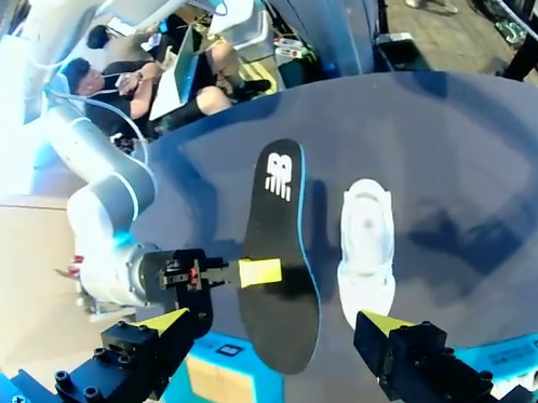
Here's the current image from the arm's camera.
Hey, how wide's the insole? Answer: Measured across, the insole comes to 6 centimeters.
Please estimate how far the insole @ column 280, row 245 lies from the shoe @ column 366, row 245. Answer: As the crow flies, the insole to the shoe is 19 centimeters.
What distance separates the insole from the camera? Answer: Seen from the camera, the insole lies at a depth of 23 centimeters.
